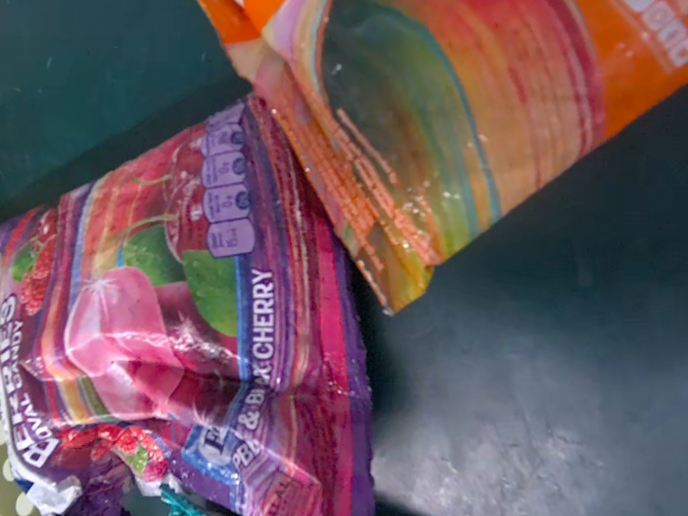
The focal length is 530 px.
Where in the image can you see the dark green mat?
(666, 379)

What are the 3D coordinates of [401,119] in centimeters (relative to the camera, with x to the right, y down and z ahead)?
(1.1, -2.8, 12.0)

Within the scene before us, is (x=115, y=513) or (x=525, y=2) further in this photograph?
(x=115, y=513)

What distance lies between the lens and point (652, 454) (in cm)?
14.1

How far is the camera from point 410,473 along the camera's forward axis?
16.0 cm

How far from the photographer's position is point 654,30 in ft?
0.35

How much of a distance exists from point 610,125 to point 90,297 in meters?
0.12

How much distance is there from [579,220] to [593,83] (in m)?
0.03

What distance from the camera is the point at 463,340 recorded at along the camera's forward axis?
0.15 m

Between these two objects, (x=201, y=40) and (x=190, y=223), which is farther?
(x=201, y=40)

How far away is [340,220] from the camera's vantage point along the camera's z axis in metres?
0.13

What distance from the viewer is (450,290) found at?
14.8 centimetres

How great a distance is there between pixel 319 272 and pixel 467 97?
0.05 meters

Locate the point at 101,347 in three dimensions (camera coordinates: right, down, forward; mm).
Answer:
(-66, 23, 131)

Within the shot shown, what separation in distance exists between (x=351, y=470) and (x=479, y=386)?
0.133 ft

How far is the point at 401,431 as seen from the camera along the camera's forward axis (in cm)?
15.9

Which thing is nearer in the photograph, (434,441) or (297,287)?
(297,287)

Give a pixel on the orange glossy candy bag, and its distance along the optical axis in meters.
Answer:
(464, 39), 0.114 meters

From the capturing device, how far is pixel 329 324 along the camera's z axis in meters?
0.14
